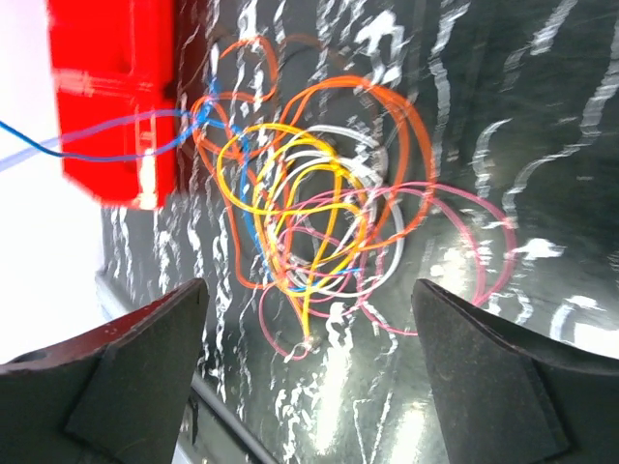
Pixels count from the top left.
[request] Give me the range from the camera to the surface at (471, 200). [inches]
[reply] ~7.8 in
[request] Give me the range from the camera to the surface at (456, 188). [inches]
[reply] ~8.0 in
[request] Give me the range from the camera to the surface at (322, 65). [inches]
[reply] ~10.0 in
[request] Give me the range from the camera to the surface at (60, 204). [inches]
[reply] ~25.8 in
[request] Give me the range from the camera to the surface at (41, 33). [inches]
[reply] ~22.1 in
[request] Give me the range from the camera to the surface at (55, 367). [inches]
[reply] ~2.6 in
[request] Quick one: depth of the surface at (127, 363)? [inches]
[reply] ~3.4 in
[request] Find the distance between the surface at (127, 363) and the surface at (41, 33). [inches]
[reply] ~27.0 in
